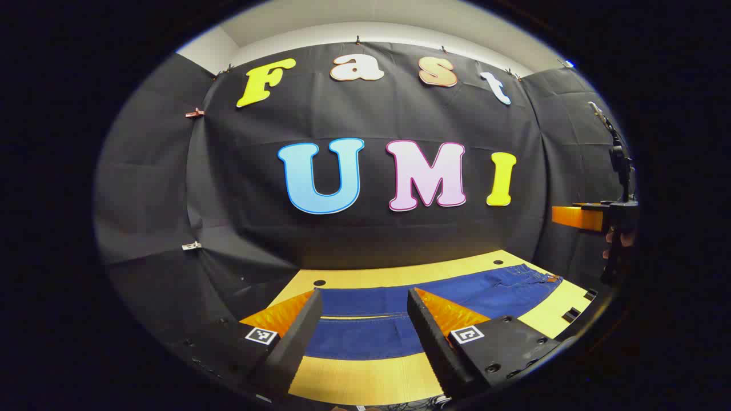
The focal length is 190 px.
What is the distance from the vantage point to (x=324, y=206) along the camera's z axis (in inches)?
26.58

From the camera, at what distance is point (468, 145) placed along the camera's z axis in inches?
26.60

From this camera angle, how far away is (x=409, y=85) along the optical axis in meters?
0.599

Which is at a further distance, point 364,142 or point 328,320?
point 364,142

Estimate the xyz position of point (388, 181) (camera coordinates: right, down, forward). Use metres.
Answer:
(0.088, -0.119, 0.683)

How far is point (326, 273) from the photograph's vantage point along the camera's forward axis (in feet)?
2.451

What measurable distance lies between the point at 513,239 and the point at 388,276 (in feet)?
2.579

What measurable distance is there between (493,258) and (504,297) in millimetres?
367

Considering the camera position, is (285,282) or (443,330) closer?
(443,330)

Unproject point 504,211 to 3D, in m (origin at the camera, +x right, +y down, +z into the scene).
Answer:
(0.729, 0.016, 0.752)

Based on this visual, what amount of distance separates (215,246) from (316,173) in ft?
1.954

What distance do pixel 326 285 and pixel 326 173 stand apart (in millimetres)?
489

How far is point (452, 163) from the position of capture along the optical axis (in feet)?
2.244

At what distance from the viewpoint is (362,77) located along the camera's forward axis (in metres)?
0.580

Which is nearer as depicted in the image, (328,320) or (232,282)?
(328,320)

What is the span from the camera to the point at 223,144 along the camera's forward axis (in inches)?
23.23

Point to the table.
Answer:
(365,377)

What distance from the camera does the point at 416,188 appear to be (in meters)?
0.696
